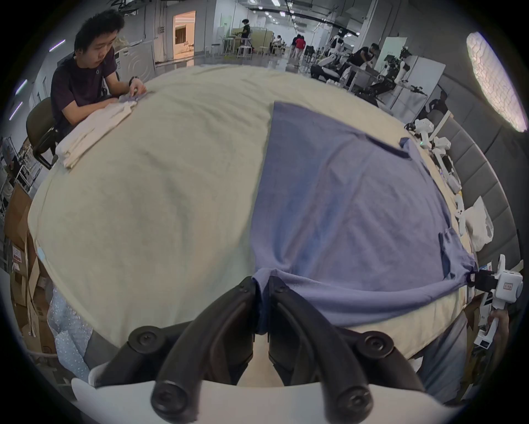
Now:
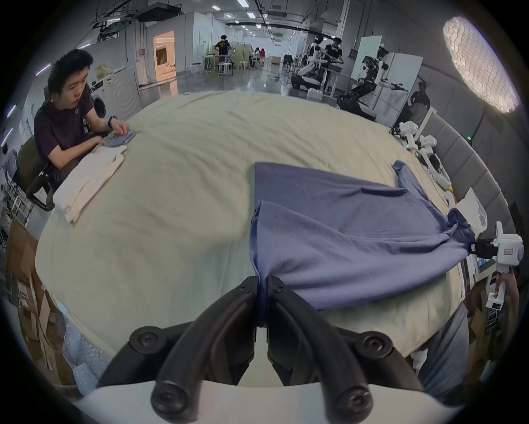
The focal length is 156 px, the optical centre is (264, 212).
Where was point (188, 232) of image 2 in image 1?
[180, 167]
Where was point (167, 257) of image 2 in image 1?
[151, 190]
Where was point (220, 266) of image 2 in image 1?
[207, 202]
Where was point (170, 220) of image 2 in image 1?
[164, 157]
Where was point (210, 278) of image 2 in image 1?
[193, 213]
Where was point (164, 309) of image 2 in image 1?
[133, 246]
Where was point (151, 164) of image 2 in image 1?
[157, 114]
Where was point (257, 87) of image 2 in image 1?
[274, 69]
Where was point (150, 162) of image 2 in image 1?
[156, 112]
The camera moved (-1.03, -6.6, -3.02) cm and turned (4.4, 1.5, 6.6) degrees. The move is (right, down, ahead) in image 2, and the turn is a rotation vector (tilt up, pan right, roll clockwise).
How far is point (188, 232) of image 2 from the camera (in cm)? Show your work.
Same point in image 1: (180, 167)
Lens distortion: too large to triangulate
Depth: about 22.8 cm
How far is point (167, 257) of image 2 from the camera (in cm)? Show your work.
Same point in image 1: (151, 190)
Lens distortion: too large to triangulate
Depth: about 19.9 cm
